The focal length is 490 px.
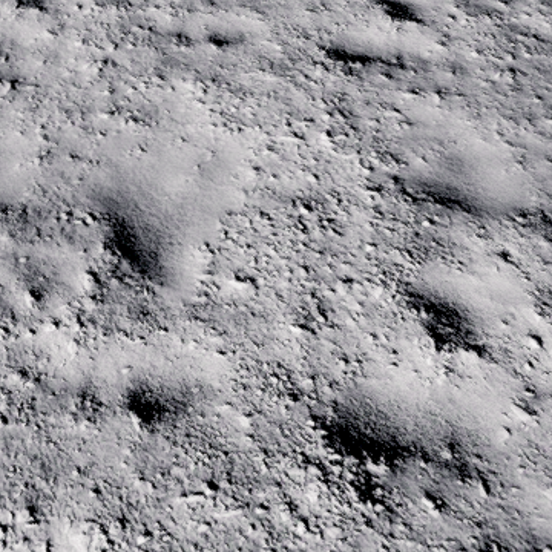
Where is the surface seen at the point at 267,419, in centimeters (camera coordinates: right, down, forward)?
(-5, 89, 294)

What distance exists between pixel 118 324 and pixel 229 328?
0.78 m

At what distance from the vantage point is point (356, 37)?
5619 millimetres

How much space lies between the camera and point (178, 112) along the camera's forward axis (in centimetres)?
495

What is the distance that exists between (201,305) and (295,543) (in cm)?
174

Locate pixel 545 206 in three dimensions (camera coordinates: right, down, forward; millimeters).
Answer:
(2140, -535, 3850)

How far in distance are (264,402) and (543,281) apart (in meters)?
2.16

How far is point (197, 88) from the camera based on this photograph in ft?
17.0

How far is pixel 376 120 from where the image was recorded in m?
4.69

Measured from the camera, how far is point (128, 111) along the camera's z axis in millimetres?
5023

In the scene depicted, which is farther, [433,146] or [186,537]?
[433,146]

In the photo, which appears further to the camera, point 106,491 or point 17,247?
point 17,247

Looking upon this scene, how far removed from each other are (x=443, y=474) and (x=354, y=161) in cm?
272

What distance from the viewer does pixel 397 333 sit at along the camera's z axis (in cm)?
325

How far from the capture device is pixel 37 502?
273 cm

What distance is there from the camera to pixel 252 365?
126 inches

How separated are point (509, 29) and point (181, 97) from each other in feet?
11.8

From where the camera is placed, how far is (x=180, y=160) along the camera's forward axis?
14.8 feet

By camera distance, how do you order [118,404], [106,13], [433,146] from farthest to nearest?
1. [106,13]
2. [433,146]
3. [118,404]

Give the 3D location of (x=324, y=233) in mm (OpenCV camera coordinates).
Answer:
(388, -303, 3861)

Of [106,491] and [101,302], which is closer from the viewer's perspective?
[106,491]

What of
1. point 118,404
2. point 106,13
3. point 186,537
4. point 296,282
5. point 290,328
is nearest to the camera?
point 186,537

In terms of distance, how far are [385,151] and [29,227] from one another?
299cm
